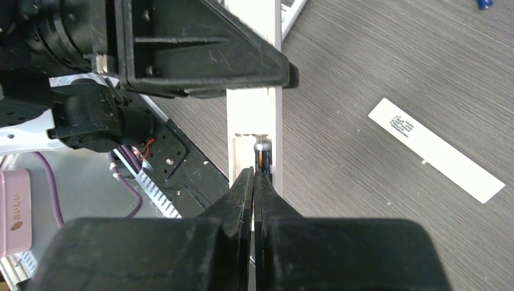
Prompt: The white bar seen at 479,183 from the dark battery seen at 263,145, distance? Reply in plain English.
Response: distance from the white bar seen at 479,183 to the dark battery seen at 263,145 is roughly 27.2cm

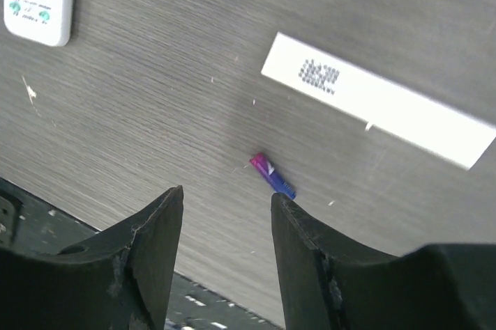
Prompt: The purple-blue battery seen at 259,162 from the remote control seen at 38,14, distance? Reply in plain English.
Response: distance from the purple-blue battery seen at 259,162 to the remote control seen at 38,14 is roughly 19.3cm

